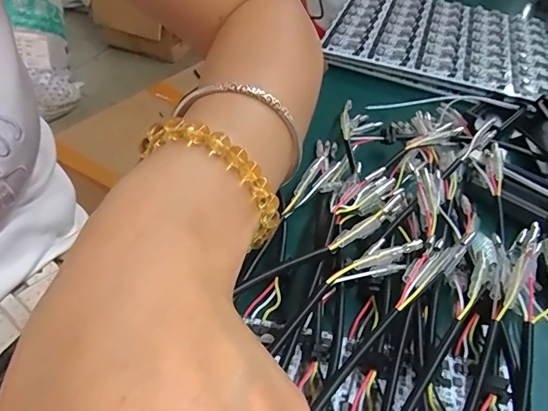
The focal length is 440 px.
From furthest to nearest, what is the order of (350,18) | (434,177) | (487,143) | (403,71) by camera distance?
(350,18) > (403,71) > (487,143) > (434,177)

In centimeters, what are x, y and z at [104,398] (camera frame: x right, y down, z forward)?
(-3.6, 4.2, 9.4)

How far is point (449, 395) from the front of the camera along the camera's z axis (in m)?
0.18

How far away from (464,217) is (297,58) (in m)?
0.13

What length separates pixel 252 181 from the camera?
0.17 metres

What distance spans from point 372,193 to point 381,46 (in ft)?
0.71

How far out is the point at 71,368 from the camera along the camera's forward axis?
101mm

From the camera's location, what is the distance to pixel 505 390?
16.9 centimetres

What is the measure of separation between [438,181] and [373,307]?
3.61 inches

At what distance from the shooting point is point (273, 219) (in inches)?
7.17

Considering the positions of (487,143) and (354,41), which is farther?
(354,41)

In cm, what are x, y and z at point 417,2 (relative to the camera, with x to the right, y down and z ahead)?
(15.7, -21.8, 49.0)

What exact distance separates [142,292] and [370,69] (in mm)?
335

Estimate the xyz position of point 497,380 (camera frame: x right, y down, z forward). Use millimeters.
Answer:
(90, 71, 171)

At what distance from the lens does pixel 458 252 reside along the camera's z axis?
19.8 centimetres

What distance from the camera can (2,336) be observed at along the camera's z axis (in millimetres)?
280

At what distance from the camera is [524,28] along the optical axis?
0.47 meters

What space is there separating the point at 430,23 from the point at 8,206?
418mm

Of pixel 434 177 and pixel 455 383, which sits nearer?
pixel 455 383

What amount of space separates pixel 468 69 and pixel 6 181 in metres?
0.36

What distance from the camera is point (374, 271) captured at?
0.20 m

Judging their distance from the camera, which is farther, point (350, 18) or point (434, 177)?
point (350, 18)

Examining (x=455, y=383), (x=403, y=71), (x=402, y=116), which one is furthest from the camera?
(x=403, y=71)
